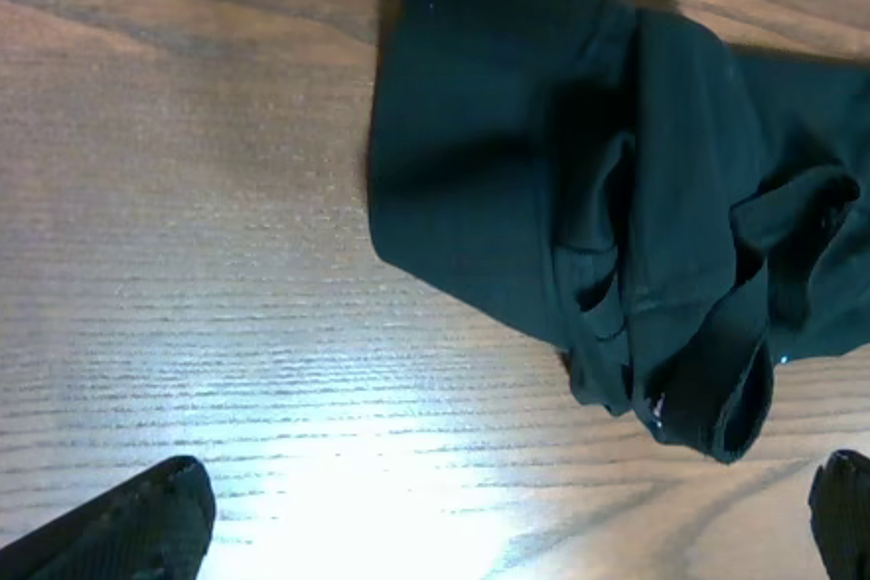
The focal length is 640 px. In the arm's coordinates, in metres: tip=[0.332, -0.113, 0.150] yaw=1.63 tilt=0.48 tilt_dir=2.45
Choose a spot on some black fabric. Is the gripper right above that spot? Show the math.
Black fabric: pixel (713, 210)
Where the gripper would land: (369, 305)
Offset right in the picture ≈ 0.103 m
Offset up in the picture ≈ 0.038 m
Picture right, in the arm's axes = (cos(yaw), sin(yaw)) = (cos(1.63), sin(1.63)) = (-0.059, 0.998)
Picture up, in the arm's axes = (-sin(yaw), cos(yaw)) = (-0.998, -0.059)
Move = offset right × picture right + offset up × picture up = 0.103 × (-0.059, 0.998) + 0.038 × (-0.998, -0.059) = (-0.044, 0.101) m
Goal = tip + move = (0.332, -0.113) + (-0.044, 0.101) = (0.288, -0.012) m
Length of the move = √((-0.044)² + 0.101²) = 0.110 m
Lined up (within 0.02 m)? 0.110 ≥ 0.02, so no
